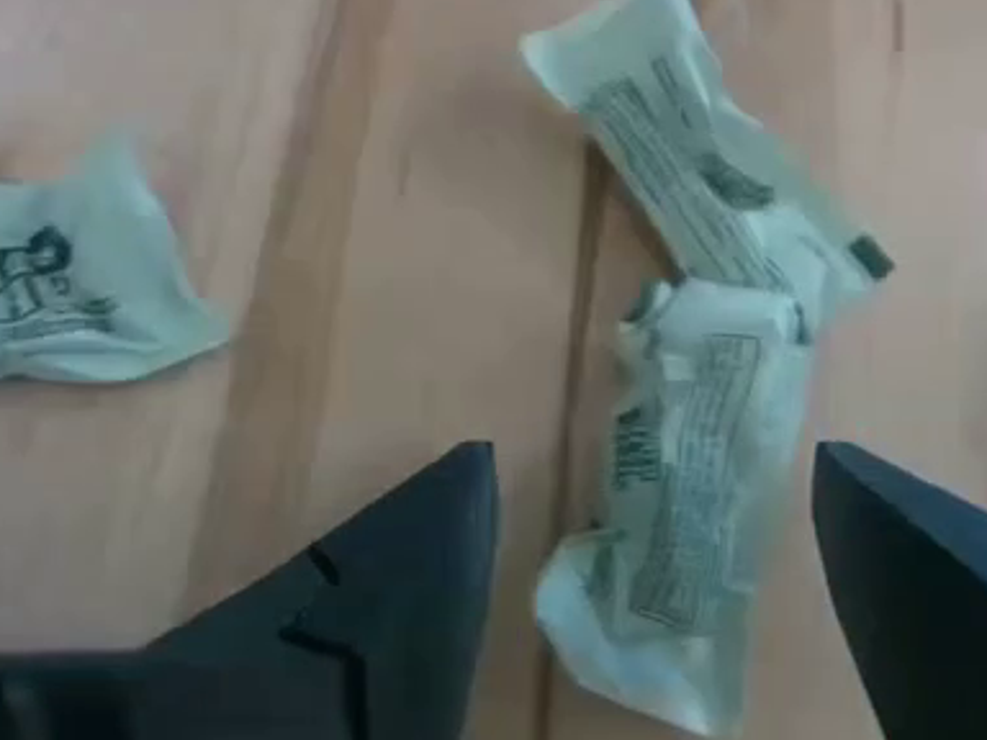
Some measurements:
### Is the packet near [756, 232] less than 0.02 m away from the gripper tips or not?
No

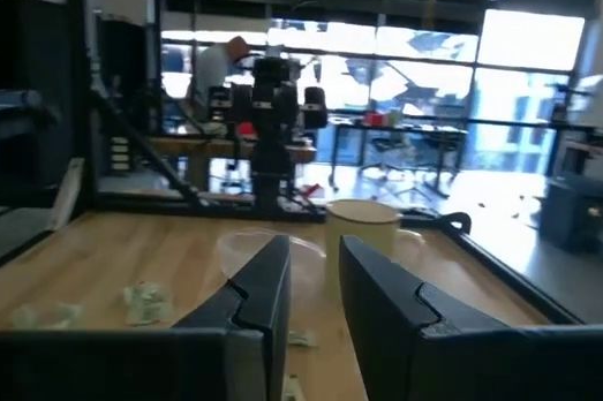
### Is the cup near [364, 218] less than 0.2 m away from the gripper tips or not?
No

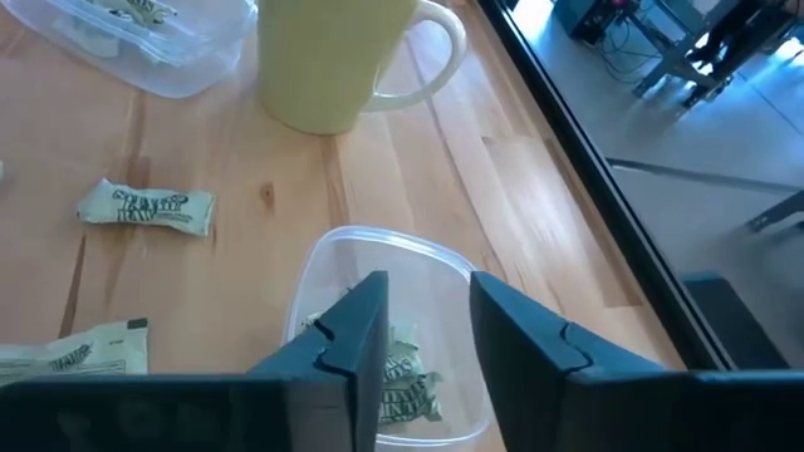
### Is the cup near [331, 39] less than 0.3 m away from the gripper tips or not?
Yes

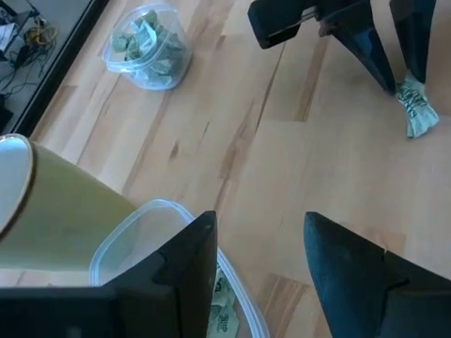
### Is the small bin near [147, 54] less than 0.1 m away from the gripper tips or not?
No

